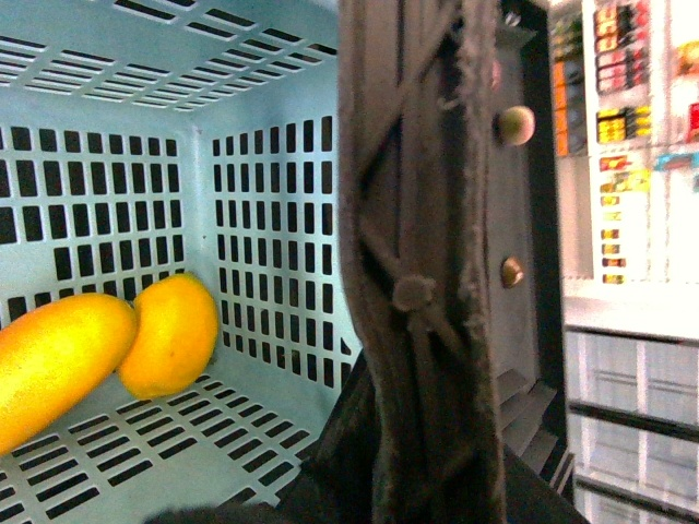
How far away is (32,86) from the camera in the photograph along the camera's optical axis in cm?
23.7

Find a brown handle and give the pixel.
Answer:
[419,262]

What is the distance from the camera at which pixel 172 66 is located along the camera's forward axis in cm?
21.6

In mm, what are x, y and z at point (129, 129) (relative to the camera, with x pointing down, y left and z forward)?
(-88, 141, 277)

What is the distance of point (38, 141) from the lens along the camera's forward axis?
0.814 ft

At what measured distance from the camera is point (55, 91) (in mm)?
244

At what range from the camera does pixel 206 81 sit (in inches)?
9.36

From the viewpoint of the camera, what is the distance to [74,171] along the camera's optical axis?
0.26 metres

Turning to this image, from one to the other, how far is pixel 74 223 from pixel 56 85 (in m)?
0.08

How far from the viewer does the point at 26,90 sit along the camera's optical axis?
0.775ft

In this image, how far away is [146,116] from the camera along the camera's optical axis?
0.922 feet

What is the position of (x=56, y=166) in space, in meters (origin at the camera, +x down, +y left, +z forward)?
(-0.060, 0.174, 0.256)
